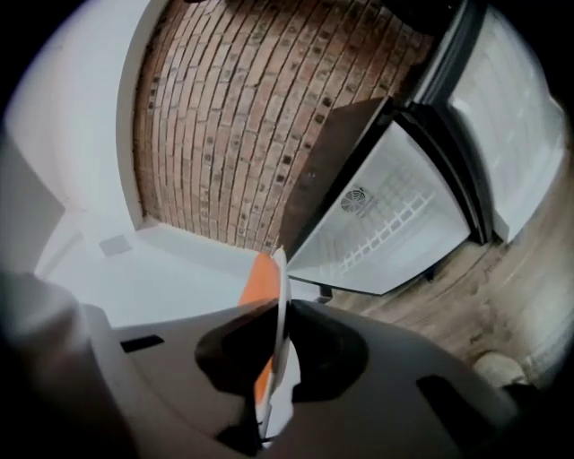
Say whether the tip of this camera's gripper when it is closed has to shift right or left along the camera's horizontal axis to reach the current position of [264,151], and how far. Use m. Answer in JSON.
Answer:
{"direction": "left", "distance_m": 0.091}

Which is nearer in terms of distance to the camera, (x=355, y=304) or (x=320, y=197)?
(x=320, y=197)

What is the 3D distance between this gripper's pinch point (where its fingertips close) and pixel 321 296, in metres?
0.819

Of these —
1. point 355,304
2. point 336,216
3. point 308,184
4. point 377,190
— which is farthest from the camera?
point 355,304

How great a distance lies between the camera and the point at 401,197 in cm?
27.6

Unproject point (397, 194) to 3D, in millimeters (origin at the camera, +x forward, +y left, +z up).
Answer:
(290, -284, 91)

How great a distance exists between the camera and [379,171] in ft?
1.107

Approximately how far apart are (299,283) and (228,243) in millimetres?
520

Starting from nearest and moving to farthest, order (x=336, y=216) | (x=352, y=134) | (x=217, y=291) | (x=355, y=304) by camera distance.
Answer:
(x=352, y=134) → (x=336, y=216) → (x=355, y=304) → (x=217, y=291)

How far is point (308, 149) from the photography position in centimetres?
50.5

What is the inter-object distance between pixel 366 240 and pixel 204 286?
857 mm

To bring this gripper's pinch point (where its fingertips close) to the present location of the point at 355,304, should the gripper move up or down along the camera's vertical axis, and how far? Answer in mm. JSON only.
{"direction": "down", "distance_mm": 341}

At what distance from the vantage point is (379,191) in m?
0.357

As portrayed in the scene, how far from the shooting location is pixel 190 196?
647 millimetres

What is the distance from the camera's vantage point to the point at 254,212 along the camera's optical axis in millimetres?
693

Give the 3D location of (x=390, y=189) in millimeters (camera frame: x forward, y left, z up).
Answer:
(317, -285, 110)

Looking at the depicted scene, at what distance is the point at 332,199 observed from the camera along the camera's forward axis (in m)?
0.193

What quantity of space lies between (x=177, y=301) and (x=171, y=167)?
28.89 inches

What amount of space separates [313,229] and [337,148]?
14.7 centimetres

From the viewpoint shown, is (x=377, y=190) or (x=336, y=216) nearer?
(x=377, y=190)

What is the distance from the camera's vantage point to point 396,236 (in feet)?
0.971

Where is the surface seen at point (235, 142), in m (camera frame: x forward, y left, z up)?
(0.494, 0.219, 0.366)

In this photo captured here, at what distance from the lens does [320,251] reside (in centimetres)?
46.0

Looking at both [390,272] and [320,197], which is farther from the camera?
[390,272]

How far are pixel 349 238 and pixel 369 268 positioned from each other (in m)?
0.119

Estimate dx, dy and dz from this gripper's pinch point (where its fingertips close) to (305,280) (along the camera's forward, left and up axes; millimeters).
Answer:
(276, -58, -96)

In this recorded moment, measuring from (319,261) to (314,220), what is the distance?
0.788 feet
